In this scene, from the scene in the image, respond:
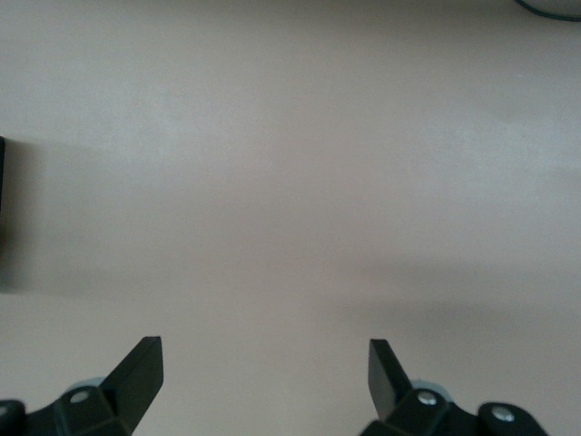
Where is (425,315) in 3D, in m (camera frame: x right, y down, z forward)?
(0.219, 0.159, 0.579)

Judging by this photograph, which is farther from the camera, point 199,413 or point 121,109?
point 199,413

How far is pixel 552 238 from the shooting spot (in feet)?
1.855

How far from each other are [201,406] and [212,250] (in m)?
0.272

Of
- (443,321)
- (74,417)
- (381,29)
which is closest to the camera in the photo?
(74,417)

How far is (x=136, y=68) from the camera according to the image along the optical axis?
21.45 inches

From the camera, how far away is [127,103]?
55.0cm

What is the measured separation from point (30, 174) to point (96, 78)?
190 millimetres

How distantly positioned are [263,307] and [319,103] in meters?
0.340

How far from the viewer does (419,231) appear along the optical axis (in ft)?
1.858

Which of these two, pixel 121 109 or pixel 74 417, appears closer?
pixel 74 417

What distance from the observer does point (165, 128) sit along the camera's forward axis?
553mm

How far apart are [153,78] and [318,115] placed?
10.38 inches

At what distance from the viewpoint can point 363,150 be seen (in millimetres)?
555

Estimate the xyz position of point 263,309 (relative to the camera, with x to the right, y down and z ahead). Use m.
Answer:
(-0.048, 0.148, 0.580)

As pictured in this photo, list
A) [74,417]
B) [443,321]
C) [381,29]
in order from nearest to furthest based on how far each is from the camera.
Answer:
[74,417]
[381,29]
[443,321]

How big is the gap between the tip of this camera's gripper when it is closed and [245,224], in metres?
0.412

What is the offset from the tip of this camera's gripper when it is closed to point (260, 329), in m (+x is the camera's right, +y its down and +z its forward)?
(-0.044, 0.123, 0.419)

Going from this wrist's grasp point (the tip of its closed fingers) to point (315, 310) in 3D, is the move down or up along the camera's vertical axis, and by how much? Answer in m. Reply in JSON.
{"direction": "down", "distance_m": 0.090}

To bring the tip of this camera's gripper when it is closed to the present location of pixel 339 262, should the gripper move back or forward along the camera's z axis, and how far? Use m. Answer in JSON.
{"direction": "forward", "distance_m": 0.408}

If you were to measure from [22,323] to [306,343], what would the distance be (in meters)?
0.479

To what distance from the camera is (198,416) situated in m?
0.597

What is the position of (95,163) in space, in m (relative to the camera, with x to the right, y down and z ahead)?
(-0.316, -0.089, 0.560)

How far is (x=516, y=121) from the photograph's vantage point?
1.799ft

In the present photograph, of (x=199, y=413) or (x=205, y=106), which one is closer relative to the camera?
(x=205, y=106)

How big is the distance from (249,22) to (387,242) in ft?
1.336

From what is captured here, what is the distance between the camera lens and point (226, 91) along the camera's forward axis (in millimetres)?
547
